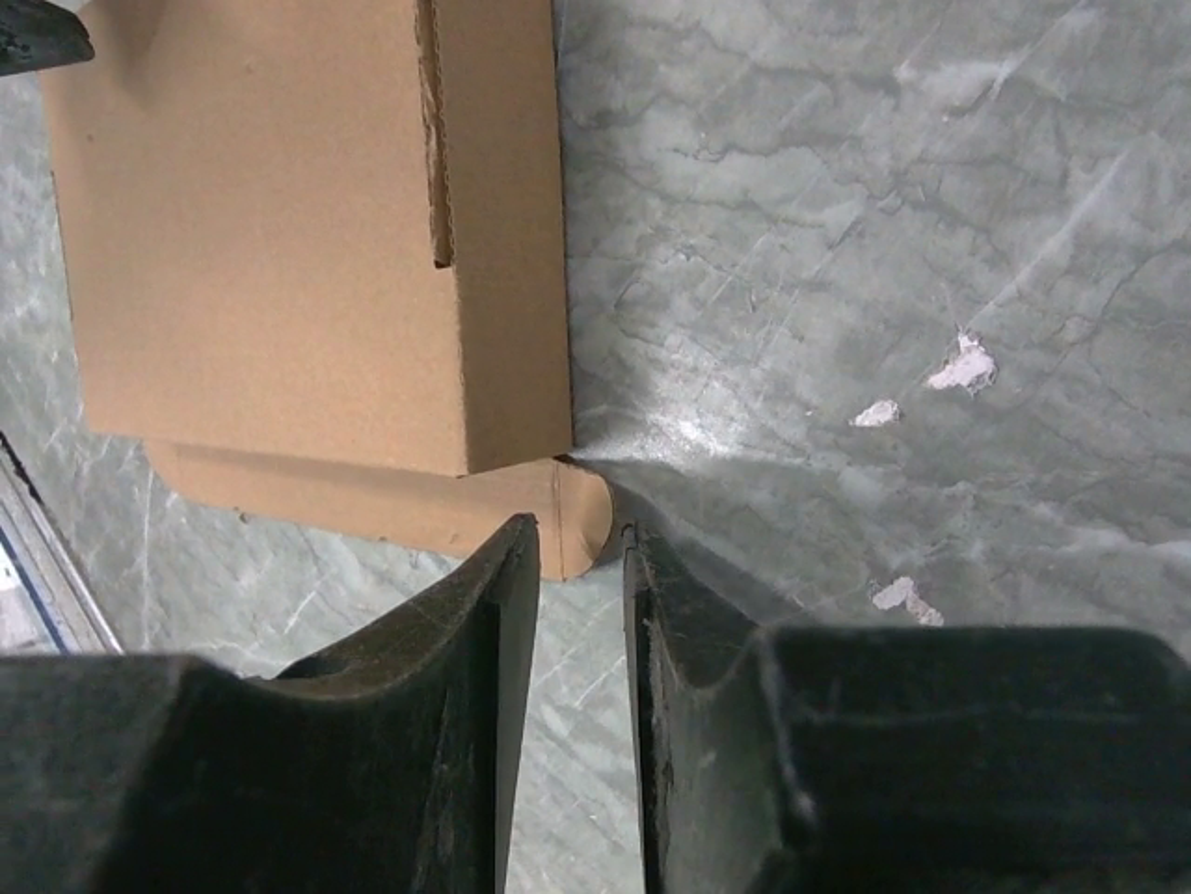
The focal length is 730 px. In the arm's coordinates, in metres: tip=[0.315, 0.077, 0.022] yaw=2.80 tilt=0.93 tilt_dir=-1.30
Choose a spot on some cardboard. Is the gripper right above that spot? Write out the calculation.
Cardboard: pixel (311, 187)
Going straight down, the gripper lands at: (632, 510)
Gap right in the image ≈ -0.061 m
Gap up in the image ≈ 0.070 m
Image right, in the arm's axes = (cos(yaw), sin(yaw)) = (cos(2.80), sin(2.80)) = (-0.942, 0.335)
Image up, in the arm's axes = (-sin(yaw), cos(yaw)) = (-0.335, -0.942)
Move = gap right * image right + gap up * image up = -0.061 * (-0.942, 0.335) + 0.070 * (-0.335, -0.942) = (0.034, -0.086) m
New position = tip + move = (0.315, 0.077) + (0.034, -0.086) = (0.349, -0.009) m
Length of the move = sqrt(0.034^2 + (-0.086)^2) = 0.092 m
Lined up (within 0.02 m)? 0.092 >= 0.02, so no
